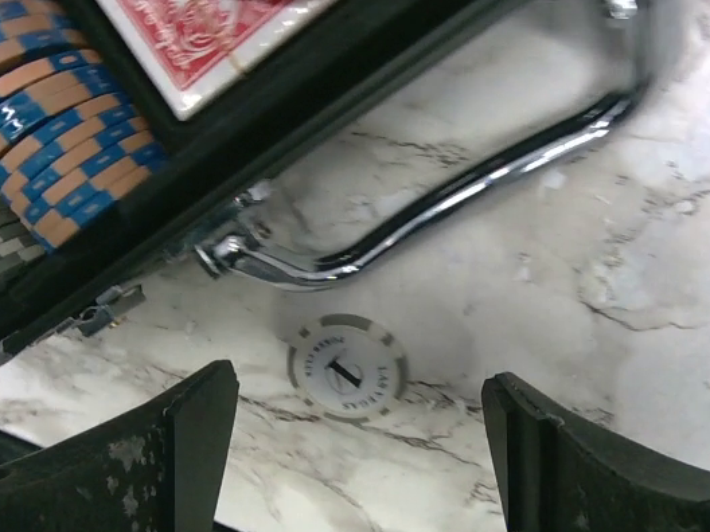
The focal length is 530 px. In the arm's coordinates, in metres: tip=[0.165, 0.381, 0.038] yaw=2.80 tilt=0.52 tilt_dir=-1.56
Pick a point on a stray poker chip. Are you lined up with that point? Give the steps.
Stray poker chip: at (346, 362)
Where the gripper would land: (377, 354)
Offset right in the image ≈ -0.010 m
Offset up in the image ≈ -0.004 m
Image right, in the arm's axes = (cos(yaw), sin(yaw)) = (cos(2.80), sin(2.80)) = (-0.942, 0.335)
Image up, in the arm's axes = (-sin(yaw), cos(yaw)) = (-0.335, -0.942)
Move = offset right × image right + offset up × image up = -0.010 × (-0.942, 0.335) + (-0.004) × (-0.335, -0.942) = (0.011, 0.000) m
Target = tip + move = (0.165, 0.381) + (0.011, 0.000) = (0.176, 0.381) m
Length of the move = √(0.011² + 0.000²) = 0.011 m
Lined up (within 0.02 m)? 0.011 < 0.02, so yes
